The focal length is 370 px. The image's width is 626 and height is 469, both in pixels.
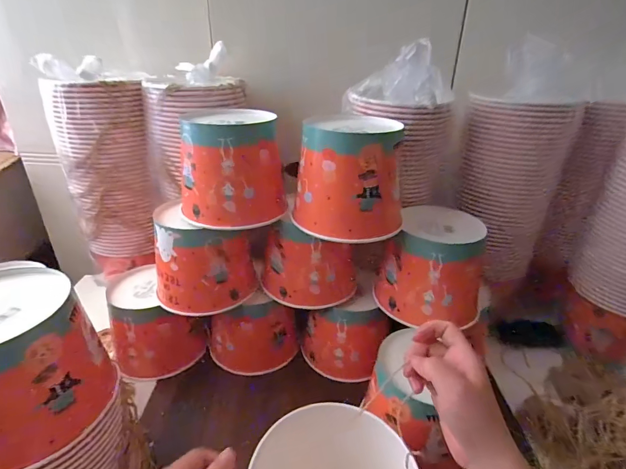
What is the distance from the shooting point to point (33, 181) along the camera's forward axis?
886 millimetres

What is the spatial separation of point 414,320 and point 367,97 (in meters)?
0.333

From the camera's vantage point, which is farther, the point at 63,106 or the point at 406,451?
the point at 63,106

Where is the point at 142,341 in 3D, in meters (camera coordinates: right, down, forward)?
(-0.275, 0.172, 0.594)

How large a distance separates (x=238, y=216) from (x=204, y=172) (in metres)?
0.072

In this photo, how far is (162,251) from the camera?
1.726ft

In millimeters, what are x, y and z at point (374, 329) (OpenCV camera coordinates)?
(98, 152, 589)

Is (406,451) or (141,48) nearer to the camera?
(406,451)

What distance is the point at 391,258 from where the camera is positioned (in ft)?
1.794

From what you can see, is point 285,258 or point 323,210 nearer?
point 323,210

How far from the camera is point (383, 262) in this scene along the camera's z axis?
56.0 cm

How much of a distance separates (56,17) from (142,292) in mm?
1374

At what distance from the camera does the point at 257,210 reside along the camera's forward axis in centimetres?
52.0

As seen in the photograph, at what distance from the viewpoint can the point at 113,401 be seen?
416 mm

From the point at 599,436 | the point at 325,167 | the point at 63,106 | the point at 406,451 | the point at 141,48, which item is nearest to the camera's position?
the point at 406,451

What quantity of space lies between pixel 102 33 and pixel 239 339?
1.668m

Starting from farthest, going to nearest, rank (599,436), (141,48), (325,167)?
(141,48) → (599,436) → (325,167)

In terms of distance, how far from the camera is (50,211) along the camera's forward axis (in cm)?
93.3

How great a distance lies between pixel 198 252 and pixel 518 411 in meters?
0.544

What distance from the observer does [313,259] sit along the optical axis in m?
0.537

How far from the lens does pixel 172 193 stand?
2.108 feet

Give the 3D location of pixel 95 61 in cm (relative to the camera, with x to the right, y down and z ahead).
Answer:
(-35.9, -28.5, 60.8)

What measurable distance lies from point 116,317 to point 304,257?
31.6 centimetres
